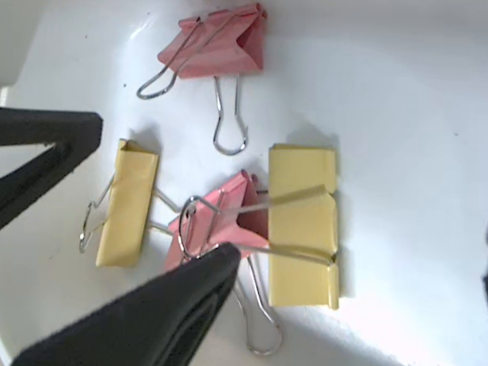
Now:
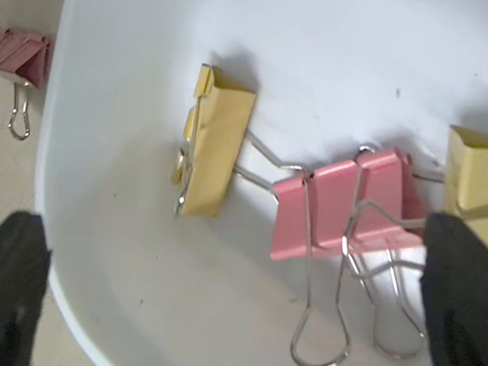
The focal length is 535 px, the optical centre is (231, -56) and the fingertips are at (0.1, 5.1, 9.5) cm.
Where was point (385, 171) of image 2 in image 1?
[237, 191]
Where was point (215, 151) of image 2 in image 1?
[127, 207]
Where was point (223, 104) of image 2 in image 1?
[128, 163]
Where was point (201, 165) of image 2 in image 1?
[114, 219]
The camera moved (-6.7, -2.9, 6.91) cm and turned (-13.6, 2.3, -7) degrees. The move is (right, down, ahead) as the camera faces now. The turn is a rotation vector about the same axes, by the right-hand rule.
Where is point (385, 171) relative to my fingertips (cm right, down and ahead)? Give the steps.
In image 1: (237, 191)
Lens distortion: small
Corrected for the turn = (237, 191) rotated by (13.6, -2.3, 7) degrees = (195, 48)
Shift in x = 195 - 385 = -190 px
Pixels from centre = 195 - 231 = -36 px
Depth = (focal length · move right - pixels from centre · move ahead) / shift = (535 · (-6.7) - (-36) · 6.91) / (-190) = (-3584.5 - (-248.76)) / (-190) = -3335.74 / (-190) = 17.6 cm
Right of the camera ≈ 5.1 cm
Down from the camera ≈ 6.9 cm
Offset = (right, down, depth) - fingertips = (5.1, 6.9, 17.6) - (0.1, 5.1, 9.5) = (5.0, 1.8, 8.1) cm
Would the fingertips close on that exact spot? no
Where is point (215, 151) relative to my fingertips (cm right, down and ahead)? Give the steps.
In image 1: (127, 207)
Lens distortion: small
Corrected for the turn = (127, 207) rotated by (13.6, -2.3, 7) degrees = (92, 51)
Shift in x = 92 - 215 = -123 px
Pixels from centre = 92 - 231 = -139 px
Depth = (focal length · move right - pixels from centre · move ahead) / shift = (535 · (-6.7) - (-139) · 6.91) / (-123) = (-3584.5 - (-960.49)) / (-123) = -2624.01 / (-123) = 21.3 cm
Right of the camera ≈ -0.6 cm
Down from the camera ≈ 7.7 cm
Offset = (right, down, depth) - fingertips = (-0.6, 7.7, 21.3) - (0.1, 5.1, 9.5) = (-0.7, 2.6, 11.8) cm
Would the fingertips close on that exact spot? no
